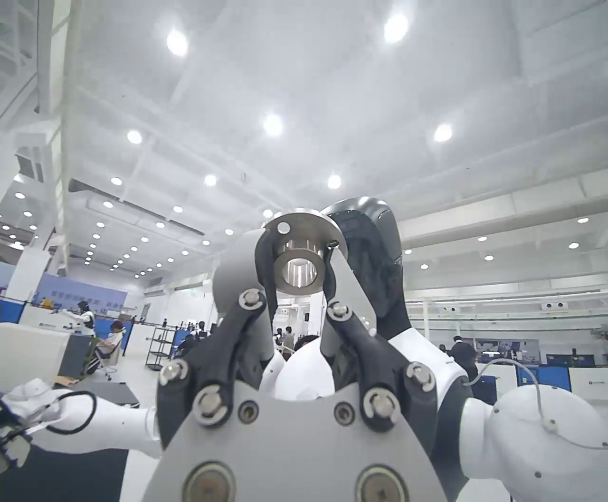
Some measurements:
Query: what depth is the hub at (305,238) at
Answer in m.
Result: 0.130
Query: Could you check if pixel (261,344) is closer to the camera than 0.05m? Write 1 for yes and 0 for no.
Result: 0
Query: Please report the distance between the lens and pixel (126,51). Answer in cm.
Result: 349.8
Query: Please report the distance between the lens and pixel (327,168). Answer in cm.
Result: 543.9
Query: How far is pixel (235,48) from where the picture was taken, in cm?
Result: 354.7
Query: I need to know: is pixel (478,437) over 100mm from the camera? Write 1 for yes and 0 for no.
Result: 1
